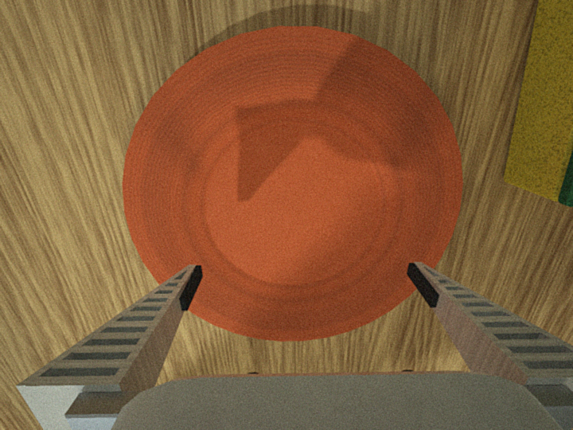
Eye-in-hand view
[INFO] Wrist-cam up/down from the gripper's centerline toward the plate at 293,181: up
[INFO] Wrist-cam up/down from the gripper's centerline toward the point at 148,34: up
[INFO] Wrist-cam up/down from the gripper's centerline toward the point at 325,283: down
[INFO] camera-to-plate distance: 0.15 meters
[INFO] lateral correction for the point at 325,283: right
